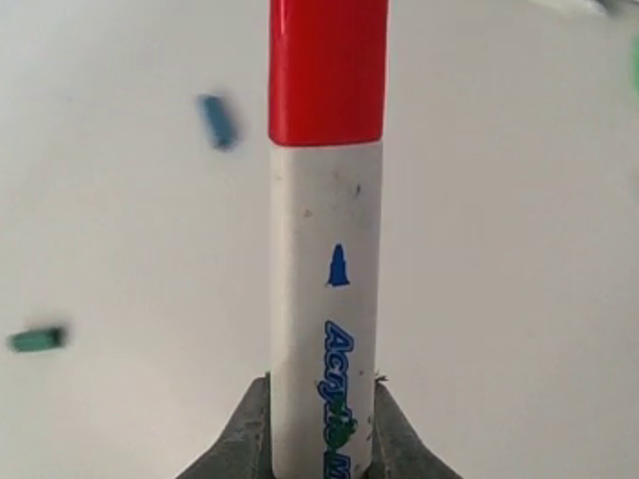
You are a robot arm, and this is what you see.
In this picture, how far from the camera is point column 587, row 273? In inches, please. Roughly 14 inches from the viewpoint.
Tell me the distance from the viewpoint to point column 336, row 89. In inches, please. That's 3 inches.
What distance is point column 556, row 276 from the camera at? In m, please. Around 0.36 meters.
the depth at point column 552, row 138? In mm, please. Close to 372 millimeters.
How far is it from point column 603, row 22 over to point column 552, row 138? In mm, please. It comes to 60 millimeters.
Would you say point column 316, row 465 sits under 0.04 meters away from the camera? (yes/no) no
